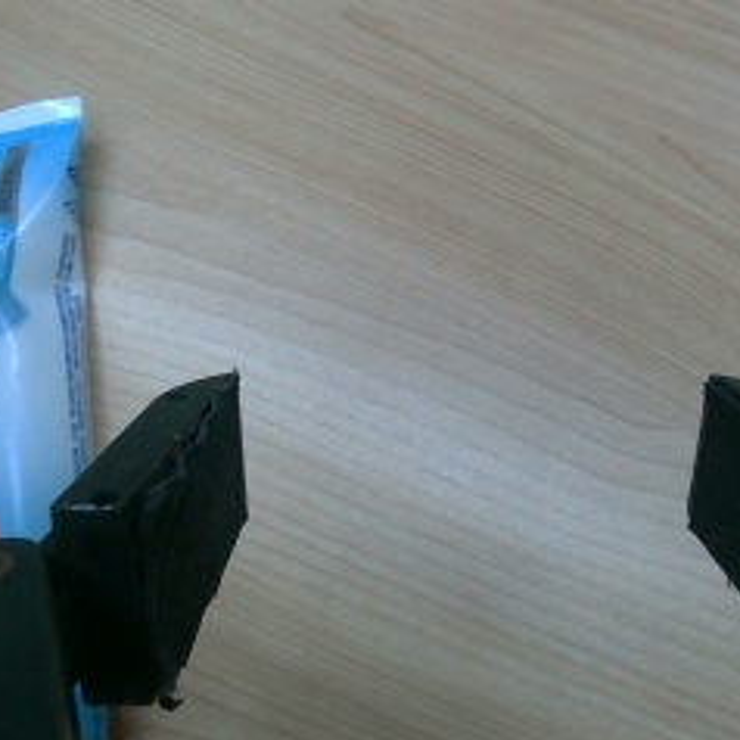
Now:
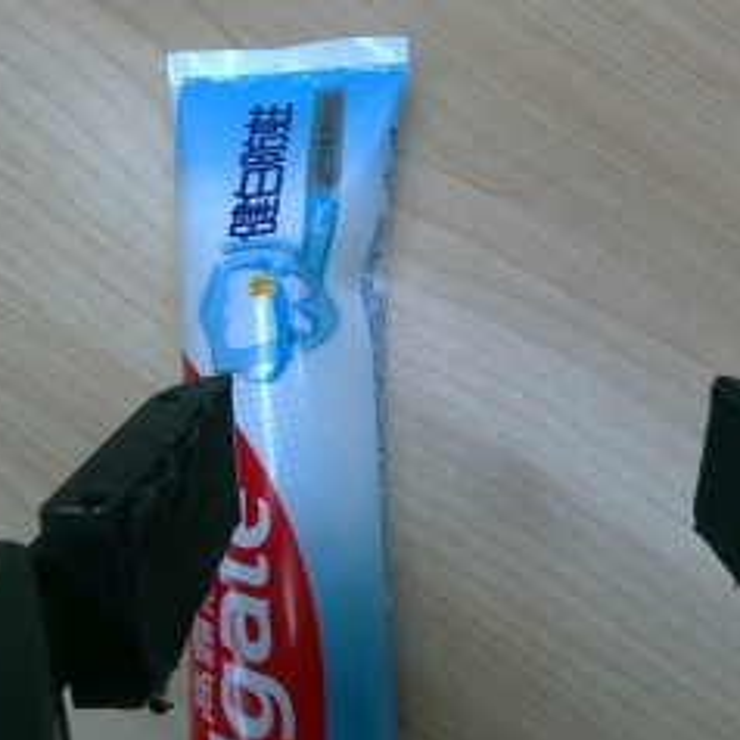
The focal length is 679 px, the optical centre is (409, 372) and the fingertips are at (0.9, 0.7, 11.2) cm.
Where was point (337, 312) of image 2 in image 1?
[23, 309]
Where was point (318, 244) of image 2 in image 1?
out of view
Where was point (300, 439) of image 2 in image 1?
out of view
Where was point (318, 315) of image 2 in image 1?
out of view
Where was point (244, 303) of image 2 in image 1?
out of view
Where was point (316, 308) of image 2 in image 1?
out of view
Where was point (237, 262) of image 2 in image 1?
out of view
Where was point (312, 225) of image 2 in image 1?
out of view
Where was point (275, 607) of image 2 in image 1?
out of view
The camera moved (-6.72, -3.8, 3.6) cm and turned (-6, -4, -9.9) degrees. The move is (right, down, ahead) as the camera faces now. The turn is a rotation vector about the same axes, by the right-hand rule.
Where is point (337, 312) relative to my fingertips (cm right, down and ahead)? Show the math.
Same point in image 1: (23, 309)
Lens distortion: small
Without the rotation = (23, 309) rotated by (6, 4, 9.9) degrees = (98, 179)
Shift in x = 98 - 337 = -239 px
Pixels from centre = 98 - 409 = -311 px
Depth = (focal length * move right - pixels from centre * move ahead) / shift = (679 * (-6.72) - (-311) * 3.6) / (-239) = (-4562.88 - (-1119.6)) / (-239) = -3443.28 / (-239) = 14.4 cm
Right of the camera = (x - centre x) * depth / focal length = (337 - 409) * 14.4 / 679 = -1.5 cm
Down from the camera = (y - centre y) * depth / focal length = (312 - 372) * 14.4 / 679 = -1.3 cm
From the fingertips = (right, down, depth) - fingertips = (-1.5, -1.3, 14.4) - (0.9, 0.7, 11.2) = (-2.4, -2.0, 3.2) cm
Between the fingers? no
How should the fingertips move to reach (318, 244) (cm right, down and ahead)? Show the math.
Same point in image 1: out of view, so can't triangulate
Estimated depth ~ 14.0 cm
Right of the camera = (x - centre x) * depth / focal length = (318 - 409) * 14.0 / 679 = -1.9 cm
Down from the camera = (y - centre y) * depth / focal length = (244 - 372) * 14.0 / 679 = -2.6 cm
From the fingertips = (right, down, depth) - fingertips = (-1.9, -2.6, 14.0) - (0.9, 0.7, 11.2) = (-2.8, -3.3, 2.8) cm
Between the fingers? no
